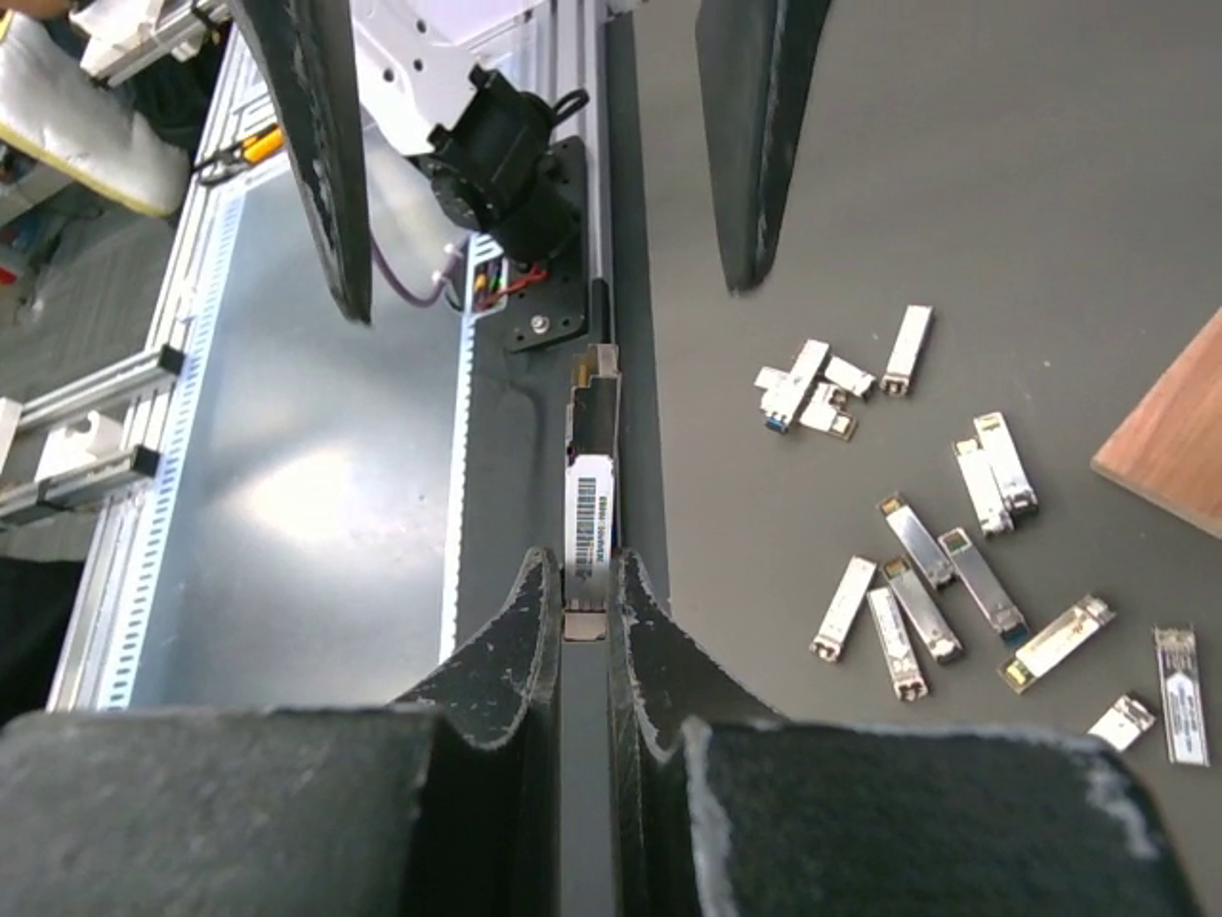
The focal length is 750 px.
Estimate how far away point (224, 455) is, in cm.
71.6
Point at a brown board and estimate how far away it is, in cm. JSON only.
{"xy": [1165, 453], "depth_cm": 34.4}
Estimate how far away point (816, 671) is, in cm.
39.4
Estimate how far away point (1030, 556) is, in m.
0.364
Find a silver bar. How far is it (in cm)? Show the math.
Pixel: (860, 574)
Opposite edges: (821, 658), (868, 559)
Apparent size = sqrt((868 - 821)**2 + (658 - 559)**2) = 110 px
Real size ~ 5.7 cm
Depth = focal length * real size / apparent size = 750 * 5.7 / 110 = 38.9 cm
